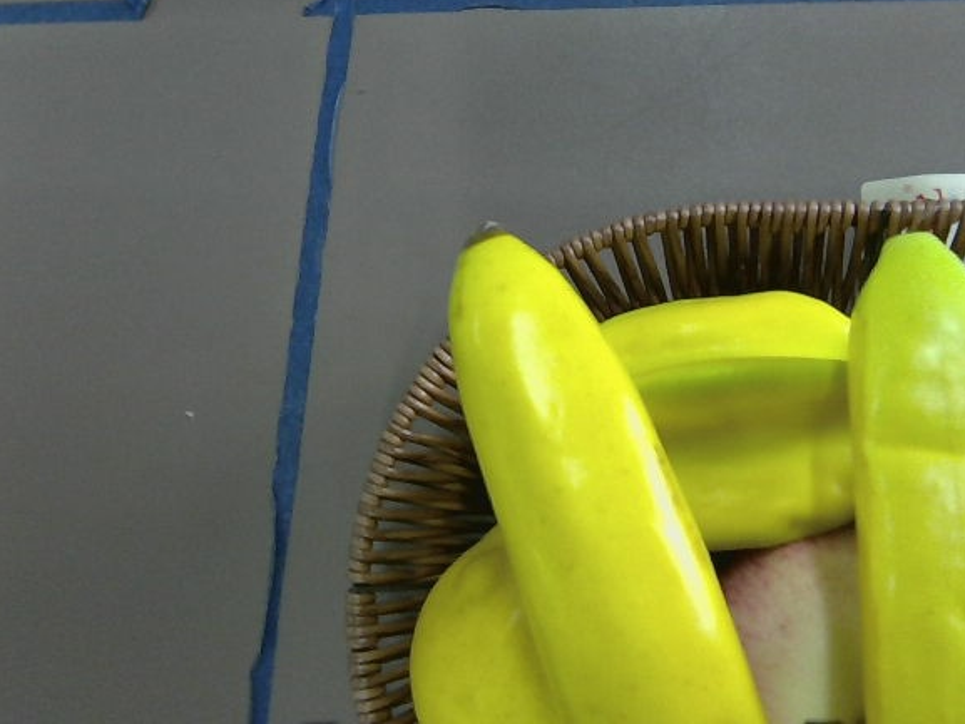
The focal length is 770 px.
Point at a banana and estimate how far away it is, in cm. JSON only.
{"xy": [621, 599], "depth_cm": 15.2}
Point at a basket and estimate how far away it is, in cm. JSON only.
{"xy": [423, 510], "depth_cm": 24.6}
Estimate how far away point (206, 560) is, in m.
0.29
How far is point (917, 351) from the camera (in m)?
0.15
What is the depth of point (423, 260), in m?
0.29
